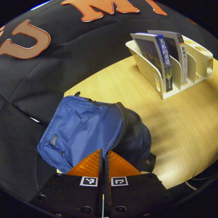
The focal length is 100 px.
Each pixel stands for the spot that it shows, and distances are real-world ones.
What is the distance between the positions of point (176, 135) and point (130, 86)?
320mm

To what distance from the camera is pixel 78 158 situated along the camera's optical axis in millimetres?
245

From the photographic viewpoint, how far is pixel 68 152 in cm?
26.2

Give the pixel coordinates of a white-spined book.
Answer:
[181,58]

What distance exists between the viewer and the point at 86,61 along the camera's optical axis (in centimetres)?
55.8

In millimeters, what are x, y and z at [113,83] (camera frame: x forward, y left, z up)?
(515, -29, 157)

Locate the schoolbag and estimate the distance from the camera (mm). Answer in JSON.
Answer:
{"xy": [83, 130], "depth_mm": 296}

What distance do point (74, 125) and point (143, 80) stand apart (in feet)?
1.252

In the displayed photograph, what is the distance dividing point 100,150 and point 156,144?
20.5cm

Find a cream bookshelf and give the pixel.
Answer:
(198, 61)

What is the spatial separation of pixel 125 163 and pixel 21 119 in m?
0.833

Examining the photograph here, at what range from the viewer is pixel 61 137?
0.312 meters

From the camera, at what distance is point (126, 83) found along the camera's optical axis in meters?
0.472

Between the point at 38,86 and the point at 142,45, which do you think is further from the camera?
the point at 38,86

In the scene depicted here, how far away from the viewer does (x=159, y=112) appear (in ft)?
1.011

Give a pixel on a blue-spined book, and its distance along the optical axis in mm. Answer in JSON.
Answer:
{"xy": [163, 58], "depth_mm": 204}

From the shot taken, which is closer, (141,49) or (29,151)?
(141,49)

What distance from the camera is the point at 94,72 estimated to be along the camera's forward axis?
26.41 inches

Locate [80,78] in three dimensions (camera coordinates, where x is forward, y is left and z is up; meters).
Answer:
(0.670, 0.211, 0.263)

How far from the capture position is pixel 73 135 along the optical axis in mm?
297

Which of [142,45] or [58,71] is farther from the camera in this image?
[58,71]
